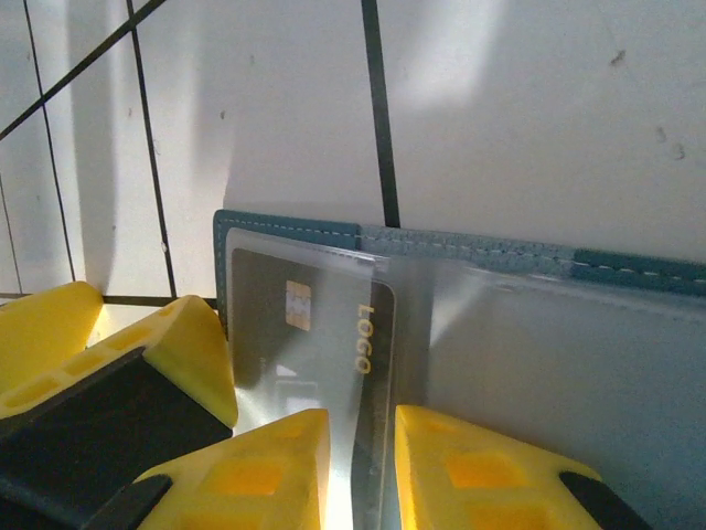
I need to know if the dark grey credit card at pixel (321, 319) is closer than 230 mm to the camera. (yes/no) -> Yes
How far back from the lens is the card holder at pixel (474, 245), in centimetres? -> Roughly 8.5 cm
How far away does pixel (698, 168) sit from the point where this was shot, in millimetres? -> Roughly 62 mm
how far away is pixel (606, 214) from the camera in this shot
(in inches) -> Roughly 2.8 in
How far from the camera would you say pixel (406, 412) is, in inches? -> Roughly 3.3 in
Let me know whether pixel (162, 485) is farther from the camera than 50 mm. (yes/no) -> Yes
